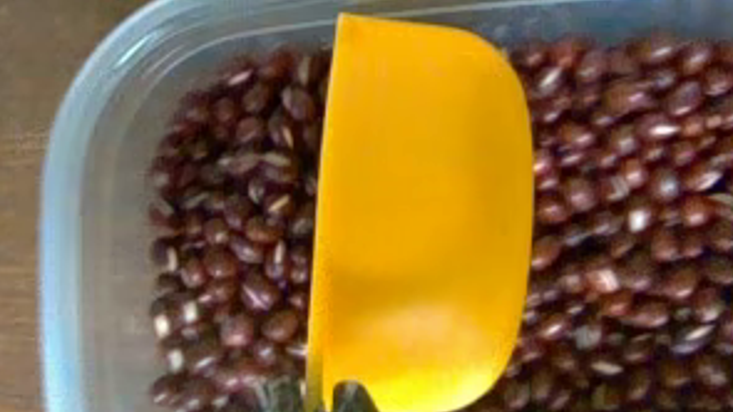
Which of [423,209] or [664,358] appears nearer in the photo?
[423,209]

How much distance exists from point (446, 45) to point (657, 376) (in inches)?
3.41

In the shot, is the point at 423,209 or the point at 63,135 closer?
the point at 423,209

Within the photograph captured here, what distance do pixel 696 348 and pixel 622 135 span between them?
1.72 inches

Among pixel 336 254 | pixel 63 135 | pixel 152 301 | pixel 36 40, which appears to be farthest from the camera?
pixel 36 40

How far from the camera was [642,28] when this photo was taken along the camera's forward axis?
15.0 centimetres

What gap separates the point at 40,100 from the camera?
8.99 inches

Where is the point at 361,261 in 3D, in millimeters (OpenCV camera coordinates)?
(-1, 7, 110)

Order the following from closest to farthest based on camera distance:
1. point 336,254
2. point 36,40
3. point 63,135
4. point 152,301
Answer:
point 336,254 < point 63,135 < point 152,301 < point 36,40

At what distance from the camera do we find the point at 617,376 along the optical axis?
6.75 inches

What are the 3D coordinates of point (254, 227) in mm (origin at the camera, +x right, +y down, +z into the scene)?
(-23, 4, 162)

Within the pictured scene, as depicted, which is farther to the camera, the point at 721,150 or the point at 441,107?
the point at 721,150

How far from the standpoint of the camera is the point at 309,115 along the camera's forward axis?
6.30 inches

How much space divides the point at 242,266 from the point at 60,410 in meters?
0.043

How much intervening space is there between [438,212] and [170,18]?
0.204 ft

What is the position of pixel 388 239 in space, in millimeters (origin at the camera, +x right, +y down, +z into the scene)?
(3, 4, 111)

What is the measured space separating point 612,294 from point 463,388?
0.197 ft

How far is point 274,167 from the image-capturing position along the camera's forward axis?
0.529 feet

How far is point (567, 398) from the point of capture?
0.569 feet

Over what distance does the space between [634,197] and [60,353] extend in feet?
0.374

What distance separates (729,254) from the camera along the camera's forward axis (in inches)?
6.28

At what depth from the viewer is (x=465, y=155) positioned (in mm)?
118

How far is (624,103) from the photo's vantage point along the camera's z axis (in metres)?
0.156
